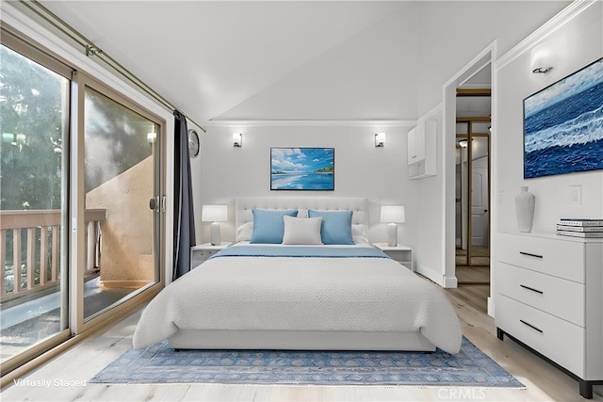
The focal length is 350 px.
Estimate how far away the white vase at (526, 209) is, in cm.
258.2
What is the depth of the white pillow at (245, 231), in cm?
478.9
